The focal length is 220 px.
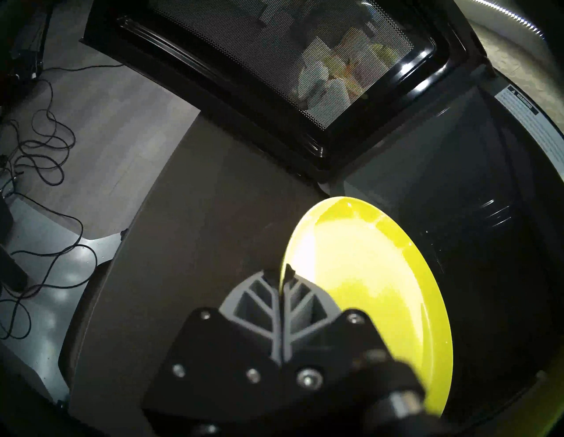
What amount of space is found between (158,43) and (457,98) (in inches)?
14.51

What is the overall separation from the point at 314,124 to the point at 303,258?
20.7cm

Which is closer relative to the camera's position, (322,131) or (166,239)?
(166,239)

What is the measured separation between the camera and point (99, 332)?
0.123 metres

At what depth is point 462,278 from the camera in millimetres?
404

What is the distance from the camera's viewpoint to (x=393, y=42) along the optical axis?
7.84 inches

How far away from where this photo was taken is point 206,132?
27.8 cm

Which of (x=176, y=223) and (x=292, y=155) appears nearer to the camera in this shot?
(x=176, y=223)

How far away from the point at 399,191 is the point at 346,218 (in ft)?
0.727

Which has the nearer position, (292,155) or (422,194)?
(292,155)

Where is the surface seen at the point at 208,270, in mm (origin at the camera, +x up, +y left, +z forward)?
(-53, 66, 195)

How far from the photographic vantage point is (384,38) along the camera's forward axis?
0.198 meters

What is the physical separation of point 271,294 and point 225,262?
12.3cm

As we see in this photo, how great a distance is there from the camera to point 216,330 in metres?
0.068

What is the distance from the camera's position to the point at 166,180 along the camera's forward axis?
8.34 inches

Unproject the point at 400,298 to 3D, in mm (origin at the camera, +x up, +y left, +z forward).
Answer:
(-83, -118, 196)

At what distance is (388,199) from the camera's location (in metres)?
0.378

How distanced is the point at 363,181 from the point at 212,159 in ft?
0.784

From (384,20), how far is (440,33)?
6.4cm

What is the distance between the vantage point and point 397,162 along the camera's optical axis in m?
0.313

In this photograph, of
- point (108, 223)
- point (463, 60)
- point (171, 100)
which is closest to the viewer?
point (463, 60)

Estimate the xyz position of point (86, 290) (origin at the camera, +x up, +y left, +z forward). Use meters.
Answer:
(-0.283, 0.708, 0.664)

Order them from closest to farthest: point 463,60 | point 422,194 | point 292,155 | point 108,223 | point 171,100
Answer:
point 463,60
point 292,155
point 422,194
point 108,223
point 171,100
